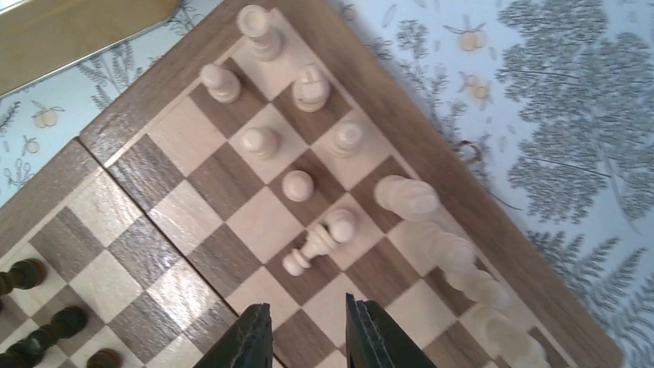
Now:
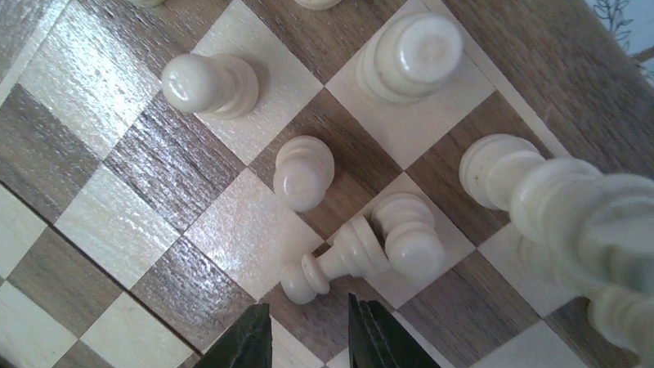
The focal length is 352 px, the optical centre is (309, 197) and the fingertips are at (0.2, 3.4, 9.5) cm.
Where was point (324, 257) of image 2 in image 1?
[306, 246]
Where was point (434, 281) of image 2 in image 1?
[364, 254]
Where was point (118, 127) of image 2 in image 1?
[198, 161]
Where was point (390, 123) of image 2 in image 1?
[341, 166]
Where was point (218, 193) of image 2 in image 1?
[248, 199]
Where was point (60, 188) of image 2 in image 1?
[157, 192]
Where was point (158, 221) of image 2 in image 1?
[211, 213]
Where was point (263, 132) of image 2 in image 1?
[277, 167]
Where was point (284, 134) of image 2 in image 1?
[287, 169]
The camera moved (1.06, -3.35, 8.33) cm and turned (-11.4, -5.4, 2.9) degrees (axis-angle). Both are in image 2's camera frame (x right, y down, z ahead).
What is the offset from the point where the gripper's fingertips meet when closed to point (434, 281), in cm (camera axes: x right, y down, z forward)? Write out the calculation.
In image 1: (364, 254)
Lens distortion: small
Corrected for the turn = (364, 254) rotated by (11.4, 5.4, -2.9) degrees = (399, 180)
Shift in y = 180 - 281 = -101 px
Pixels from centre = 180 - 197 = -17 px
Depth = (focal length · move down - pixels from centre · move ahead) / shift = (352 · (-3.35) - (-17) · 8.33) / (-101) = (-1179.2 - (-141.61)) / (-101) = -1037.59 / (-101) = 10.3 cm
Right of the camera = (x - centre x) · depth / focal length = (434 - 309) · 10.3 / 352 = 3.7 cm
Down from the camera = (y - centre y) · depth / focal length = (281 - 197) · 10.3 / 352 = 2.5 cm
From the fingertips = (right, down, depth) - fingertips = (3.7, 2.5, 10.3) - (0.2, 3.4, 9.5) = (3.5, -0.9, 0.8) cm
Between the fingers? maybe
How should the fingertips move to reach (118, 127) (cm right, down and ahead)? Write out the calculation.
In image 1: (198, 161)
Lens distortion: small
Corrected for the turn = (198, 161) rotated by (11.4, 5.4, -2.9) degrees = (227, 95)
Shift in x = 227 - 118 = 109 px
Pixels from centre = 227 - 309 = -82 px
Depth = (focal length · move right - pixels from centre · move ahead) / shift = (352 · 1.06 - (-82) · 8.33) / 109 = (373.12 - (-683.06)) / 109 = 1056.18 / 109 = 9.7 cm
Right of the camera = (x - centre x) · depth / focal length = (118 - 309) · 9.7 / 352 = -5.3 cm
Down from the camera = (y - centre y) · depth / focal length = (127 - 197) · 9.7 / 352 = -1.9 cm
From the fingertips = (right, down, depth) - fingertips = (-5.3, -1.9, 9.7) - (0.2, 3.4, 9.5) = (-5.5, -5.3, 0.2) cm
Between the fingers? no
